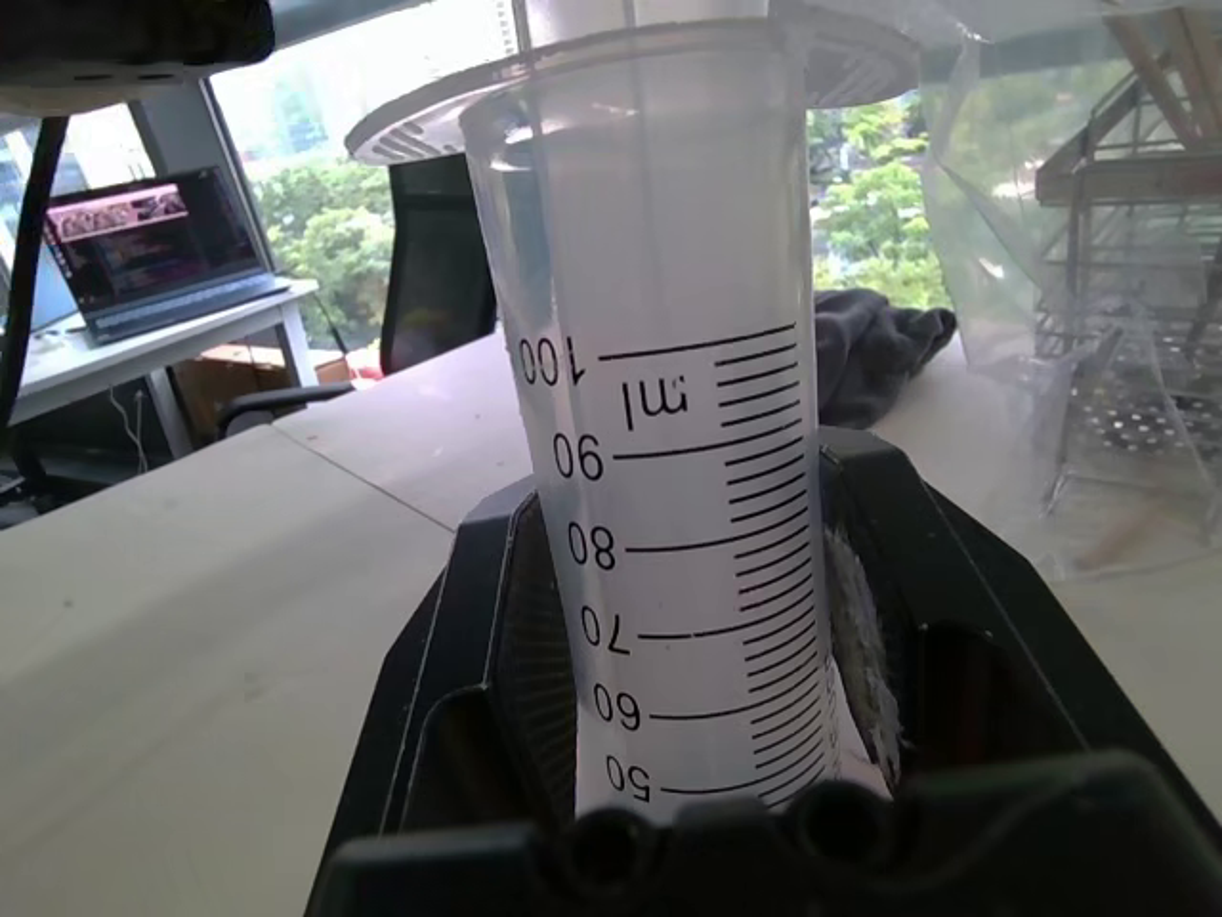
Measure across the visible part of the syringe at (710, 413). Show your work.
Physical span: about 3.2 cm
Endpoints: (529, 440), (814, 399)
Span in pixels = sqrt((814 - 529)^2 + (440 - 399)^2) = 288 px
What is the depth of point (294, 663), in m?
0.31
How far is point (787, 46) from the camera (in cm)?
7.3
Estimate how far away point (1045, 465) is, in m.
0.30
